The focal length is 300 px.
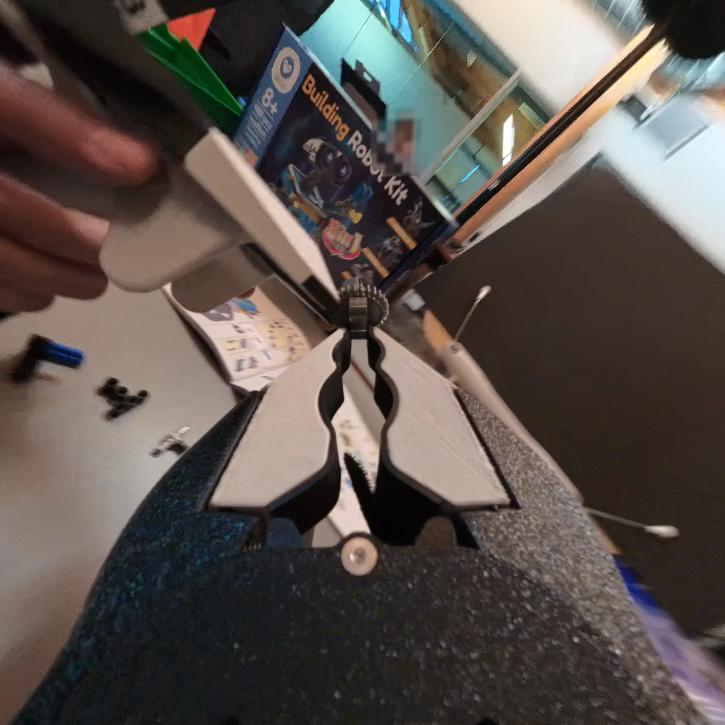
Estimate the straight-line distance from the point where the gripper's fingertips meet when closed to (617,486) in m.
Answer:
0.336

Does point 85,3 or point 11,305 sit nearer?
point 85,3

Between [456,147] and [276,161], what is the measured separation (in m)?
3.936

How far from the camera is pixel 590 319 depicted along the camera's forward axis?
1.146 feet

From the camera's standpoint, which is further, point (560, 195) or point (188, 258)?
point (560, 195)

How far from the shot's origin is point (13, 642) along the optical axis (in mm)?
117

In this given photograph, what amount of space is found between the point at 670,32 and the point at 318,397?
1.889 m

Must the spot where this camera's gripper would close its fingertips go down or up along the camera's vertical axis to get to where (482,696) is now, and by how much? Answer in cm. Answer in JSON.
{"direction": "down", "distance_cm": 5.7}

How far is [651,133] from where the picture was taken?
2.721 meters

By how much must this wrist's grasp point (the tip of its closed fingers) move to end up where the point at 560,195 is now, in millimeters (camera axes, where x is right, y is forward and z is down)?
(254, 237, -198)

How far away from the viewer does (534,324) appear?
36.1cm

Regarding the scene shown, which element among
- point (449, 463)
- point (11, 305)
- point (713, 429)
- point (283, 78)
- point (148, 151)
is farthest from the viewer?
point (283, 78)

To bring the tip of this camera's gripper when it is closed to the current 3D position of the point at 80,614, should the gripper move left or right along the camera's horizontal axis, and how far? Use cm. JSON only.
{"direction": "left", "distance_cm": 12.2}

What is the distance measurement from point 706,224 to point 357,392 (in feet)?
13.100

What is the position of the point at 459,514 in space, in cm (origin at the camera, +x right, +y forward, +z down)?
(2.0, 6.2, 3.1)

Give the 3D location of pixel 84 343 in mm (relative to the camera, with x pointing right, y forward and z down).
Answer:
(-184, 202, -13)

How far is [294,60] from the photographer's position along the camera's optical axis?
37.4 cm

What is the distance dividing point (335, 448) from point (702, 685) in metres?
0.524

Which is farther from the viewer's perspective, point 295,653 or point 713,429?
point 713,429

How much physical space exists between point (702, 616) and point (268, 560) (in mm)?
442

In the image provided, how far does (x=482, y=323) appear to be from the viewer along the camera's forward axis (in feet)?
1.230

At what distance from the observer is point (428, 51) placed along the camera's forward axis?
3606 mm

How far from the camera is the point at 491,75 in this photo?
338.8 centimetres

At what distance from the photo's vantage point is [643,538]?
11.68 inches

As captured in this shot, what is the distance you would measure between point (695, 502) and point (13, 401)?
0.535 m

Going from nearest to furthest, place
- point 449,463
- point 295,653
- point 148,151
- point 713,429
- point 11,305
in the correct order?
point 295,653
point 449,463
point 148,151
point 11,305
point 713,429

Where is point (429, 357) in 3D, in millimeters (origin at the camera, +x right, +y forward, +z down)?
(658, 3003, -47)
